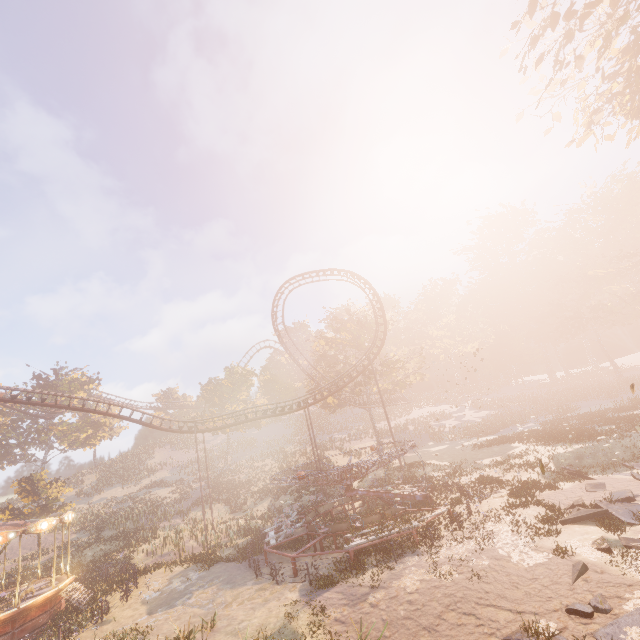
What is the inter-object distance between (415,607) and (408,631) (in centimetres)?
89

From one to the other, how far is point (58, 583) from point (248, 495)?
18.9m

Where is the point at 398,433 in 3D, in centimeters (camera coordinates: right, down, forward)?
(1184, 1711, 4825)

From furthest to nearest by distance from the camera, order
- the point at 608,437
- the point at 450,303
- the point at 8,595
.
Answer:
the point at 450,303 > the point at 608,437 > the point at 8,595

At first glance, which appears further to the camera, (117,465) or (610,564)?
(117,465)

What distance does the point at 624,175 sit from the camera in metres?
60.8

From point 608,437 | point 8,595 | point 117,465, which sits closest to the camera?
point 8,595

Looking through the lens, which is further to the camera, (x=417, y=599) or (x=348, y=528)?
(x=348, y=528)

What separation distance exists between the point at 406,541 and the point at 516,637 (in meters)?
7.05

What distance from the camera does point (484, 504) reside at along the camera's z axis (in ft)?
59.9

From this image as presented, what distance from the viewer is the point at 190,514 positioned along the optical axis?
34625 millimetres

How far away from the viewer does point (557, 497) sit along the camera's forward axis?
1736 centimetres

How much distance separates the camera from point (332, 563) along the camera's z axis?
1562 centimetres

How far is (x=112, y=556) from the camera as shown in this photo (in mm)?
26781

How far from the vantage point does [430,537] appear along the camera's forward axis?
1470 centimetres

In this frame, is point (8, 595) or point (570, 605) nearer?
point (570, 605)

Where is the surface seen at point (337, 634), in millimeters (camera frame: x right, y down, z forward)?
(563, 10112, 10289)

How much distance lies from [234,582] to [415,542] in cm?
966

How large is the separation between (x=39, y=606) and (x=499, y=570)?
23.7m

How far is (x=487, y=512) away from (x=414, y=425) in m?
39.3

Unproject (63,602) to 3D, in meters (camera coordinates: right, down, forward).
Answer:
(-15.51, 17.08, 19.34)

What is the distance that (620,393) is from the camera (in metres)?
44.8

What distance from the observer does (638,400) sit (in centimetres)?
3419
